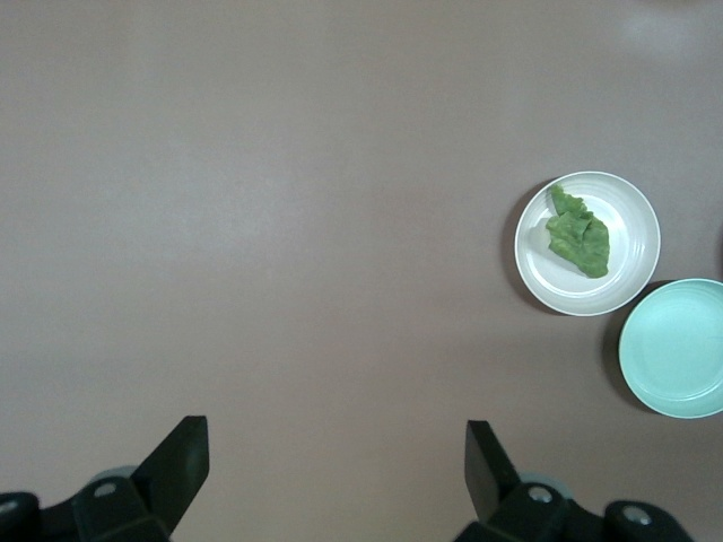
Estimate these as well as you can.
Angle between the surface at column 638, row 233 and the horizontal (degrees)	20°
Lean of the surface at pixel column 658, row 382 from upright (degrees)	85°
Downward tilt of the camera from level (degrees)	86°
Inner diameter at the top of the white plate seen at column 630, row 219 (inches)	7.2 inches
